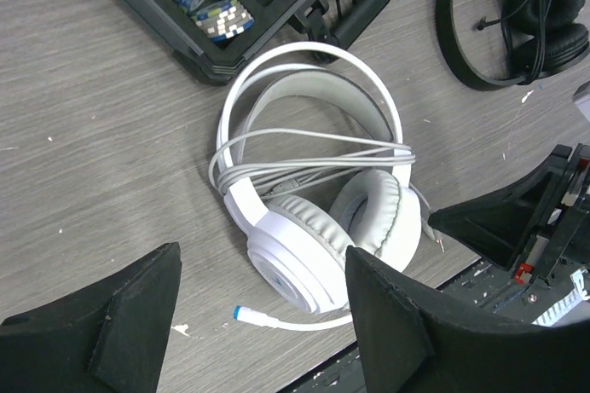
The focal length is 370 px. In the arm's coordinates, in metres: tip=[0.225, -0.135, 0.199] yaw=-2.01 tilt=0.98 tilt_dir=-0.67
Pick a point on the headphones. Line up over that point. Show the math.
Headphones: pixel (301, 238)
Where the gripper would land: (195, 241)
Gap right in the image ≈ 0.061 m
Gap up in the image ≈ 0.004 m
Image right, in the arm's axes = (cos(yaw), sin(yaw)) = (cos(-2.01), sin(-2.01)) = (-0.425, -0.905)
Image up, in the arm's axes = (-sin(yaw), cos(yaw)) = (0.905, -0.425)
Move = gap right × image right + gap up × image up = 0.061 × (-0.425, -0.905) + 0.004 × (0.905, -0.425) = (-0.022, -0.057) m
Goal = tip + move = (0.225, -0.135) + (-0.022, -0.057) = (0.203, -0.192) m
Distance to move = √((-0.022)² + (-0.057)²) = 0.061 m
Lined up before the move (within 0.02 m)? 0.061 ≥ 0.02, so no
